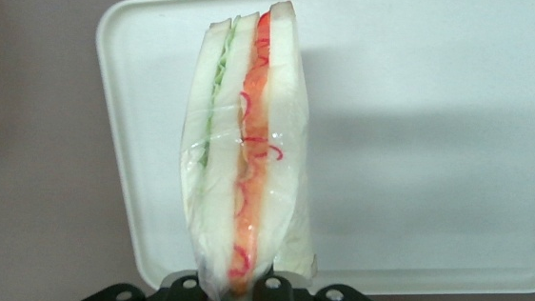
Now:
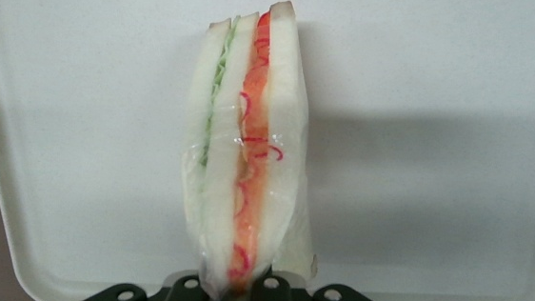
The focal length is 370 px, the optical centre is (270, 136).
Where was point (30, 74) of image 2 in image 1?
[152, 112]
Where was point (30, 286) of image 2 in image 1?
[150, 276]
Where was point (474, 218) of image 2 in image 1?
[498, 203]
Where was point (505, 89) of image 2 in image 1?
[516, 105]
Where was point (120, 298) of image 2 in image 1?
on the gripper
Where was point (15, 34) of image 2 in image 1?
[141, 83]
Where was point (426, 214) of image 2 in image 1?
[461, 202]
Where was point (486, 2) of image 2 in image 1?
[499, 43]
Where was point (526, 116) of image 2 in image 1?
[534, 124]
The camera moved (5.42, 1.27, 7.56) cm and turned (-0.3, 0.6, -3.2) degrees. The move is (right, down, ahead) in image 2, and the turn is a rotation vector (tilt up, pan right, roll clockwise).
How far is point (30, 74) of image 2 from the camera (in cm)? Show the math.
Same point in image 1: (152, 112)
Lens distortion: small
With the camera's turn undone = (152, 112) rotated by (0.3, -0.6, 3.2) degrees = (149, 103)
Shift in x = 149 - 30 = 119 px
Pixels from centre = 149 - 270 = -121 px
Depth = (focal length · move right - pixels from centre · move ahead) / shift = (370 · 5.42 - (-121) · 7.56) / 119 = (2005.4 - (-914.76)) / 119 = 2920.16 / 119 = 24.5 cm
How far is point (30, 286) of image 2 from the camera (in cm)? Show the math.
Same point in image 1: (150, 276)
Lens distortion: small
With the camera's turn undone = (150, 276) rotated by (0.3, -0.6, 3.2) degrees = (138, 267)
Shift in x = 138 - 30 = 108 px
Pixels from centre = 138 - 270 = -132 px
Depth = (focal length · move right - pixels from centre · move ahead) / shift = (370 · 5.42 - (-132) · 7.56) / 108 = (2005.4 - (-997.92)) / 108 = 3003.32 / 108 = 27.8 cm
